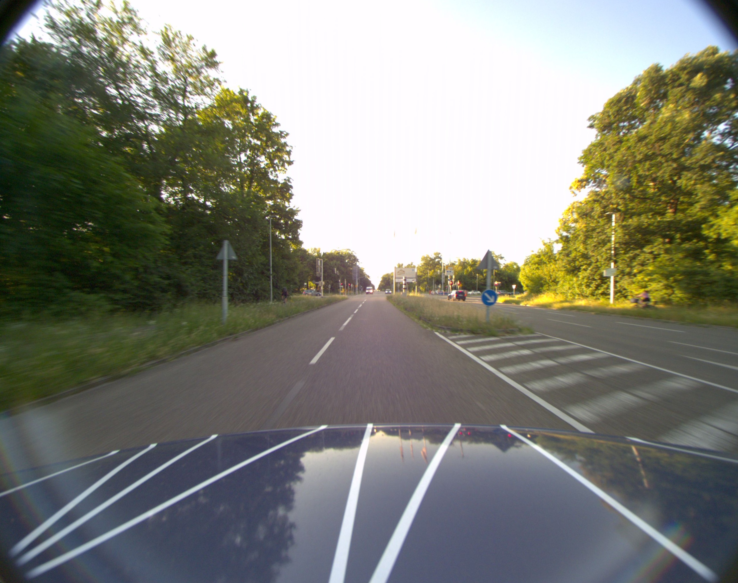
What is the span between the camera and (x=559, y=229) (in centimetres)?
3371

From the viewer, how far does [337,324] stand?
12.5 meters

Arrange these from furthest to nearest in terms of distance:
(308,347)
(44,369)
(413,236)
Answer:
(413,236)
(308,347)
(44,369)

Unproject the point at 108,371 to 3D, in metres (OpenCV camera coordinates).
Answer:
(-5.01, 1.47, 4.96)

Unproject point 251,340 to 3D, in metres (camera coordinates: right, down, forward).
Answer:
(-4.22, 1.64, 9.18)

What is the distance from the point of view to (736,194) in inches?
663

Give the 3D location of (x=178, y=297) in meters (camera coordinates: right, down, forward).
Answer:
(-9.54, 0.15, 12.85)

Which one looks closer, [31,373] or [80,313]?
[31,373]

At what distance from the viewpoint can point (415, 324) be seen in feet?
39.3

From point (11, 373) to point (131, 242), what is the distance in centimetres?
751

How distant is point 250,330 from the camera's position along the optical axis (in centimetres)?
1048

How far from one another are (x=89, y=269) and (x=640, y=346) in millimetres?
17838

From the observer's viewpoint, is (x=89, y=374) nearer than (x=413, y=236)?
Yes

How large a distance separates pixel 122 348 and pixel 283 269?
2817 centimetres

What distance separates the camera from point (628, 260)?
22.7 metres

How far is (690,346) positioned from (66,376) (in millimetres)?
15566

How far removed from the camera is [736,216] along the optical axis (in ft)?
55.9

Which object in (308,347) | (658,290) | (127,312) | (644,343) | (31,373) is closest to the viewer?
(31,373)

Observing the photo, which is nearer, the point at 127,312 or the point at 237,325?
the point at 237,325

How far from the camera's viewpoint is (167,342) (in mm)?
6723

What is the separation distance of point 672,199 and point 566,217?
1185cm

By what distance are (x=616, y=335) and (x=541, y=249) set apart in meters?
42.9

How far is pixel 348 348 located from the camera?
289 inches
